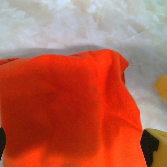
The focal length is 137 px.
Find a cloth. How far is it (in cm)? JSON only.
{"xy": [67, 108], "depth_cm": 15.6}
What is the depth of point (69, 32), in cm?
23.0
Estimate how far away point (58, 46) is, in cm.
21.6
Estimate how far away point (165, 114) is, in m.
0.233
